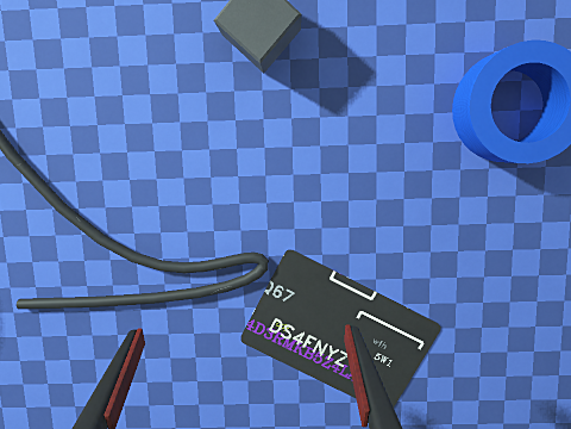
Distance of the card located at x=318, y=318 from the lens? approx. 0.210 metres
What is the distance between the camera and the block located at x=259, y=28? approx. 0.167 metres
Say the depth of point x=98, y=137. approx. 0.198 metres
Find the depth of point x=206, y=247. approx. 0.206 metres
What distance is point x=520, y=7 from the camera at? approx. 0.188 metres
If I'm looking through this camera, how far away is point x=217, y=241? approx. 0.206 metres
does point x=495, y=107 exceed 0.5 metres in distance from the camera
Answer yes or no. no
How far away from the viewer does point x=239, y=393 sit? approx. 0.218 metres
